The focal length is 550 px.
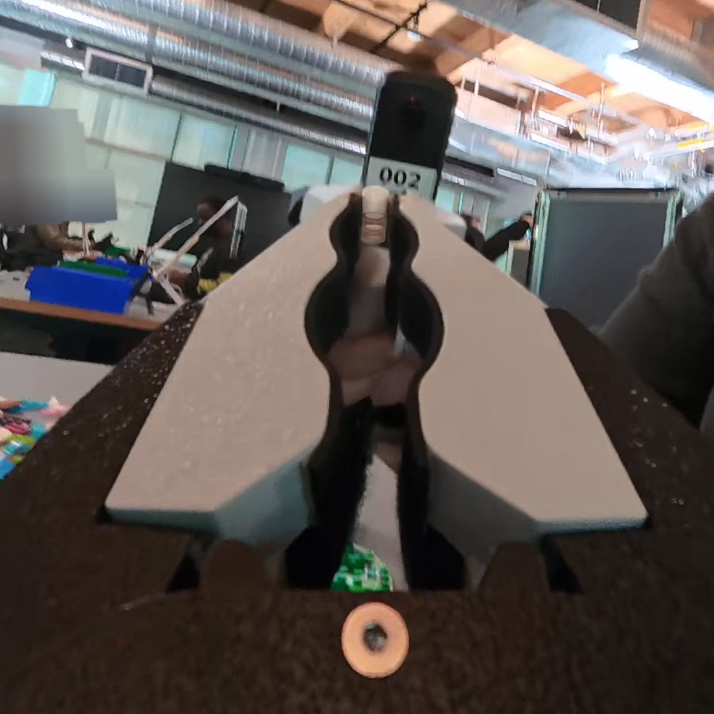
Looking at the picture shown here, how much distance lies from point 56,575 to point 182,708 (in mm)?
22

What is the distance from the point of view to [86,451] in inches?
2.95

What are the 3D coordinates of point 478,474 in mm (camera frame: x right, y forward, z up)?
(15, 71, -13)

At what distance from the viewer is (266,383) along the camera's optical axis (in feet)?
0.27

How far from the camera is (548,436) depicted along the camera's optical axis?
76 millimetres

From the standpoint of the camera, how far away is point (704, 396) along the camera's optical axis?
15.44 inches

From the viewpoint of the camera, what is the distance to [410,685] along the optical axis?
2.08 inches

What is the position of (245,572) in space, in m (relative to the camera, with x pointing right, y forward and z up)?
(-0.011, 0.063, -0.021)

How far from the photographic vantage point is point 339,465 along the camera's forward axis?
0.874 feet

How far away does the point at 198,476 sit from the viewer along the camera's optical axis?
7.2 cm

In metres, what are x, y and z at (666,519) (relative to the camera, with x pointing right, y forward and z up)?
(0.036, 0.067, -0.018)

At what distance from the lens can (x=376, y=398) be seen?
0.27 meters

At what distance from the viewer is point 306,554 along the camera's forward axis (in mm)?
286
